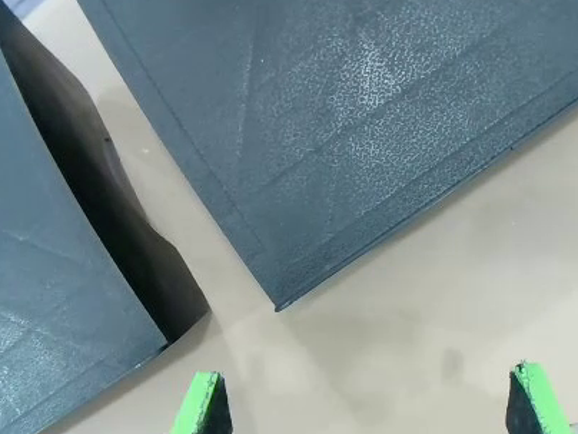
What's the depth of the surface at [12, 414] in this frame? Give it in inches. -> approximately 8.6 in
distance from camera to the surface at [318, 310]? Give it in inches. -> approximately 10.0 in
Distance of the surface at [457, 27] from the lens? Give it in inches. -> approximately 7.2 in
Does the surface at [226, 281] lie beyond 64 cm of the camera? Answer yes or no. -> no
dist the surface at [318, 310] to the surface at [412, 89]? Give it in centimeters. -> approximately 11.9 cm
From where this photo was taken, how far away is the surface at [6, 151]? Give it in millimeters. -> approximately 211 mm
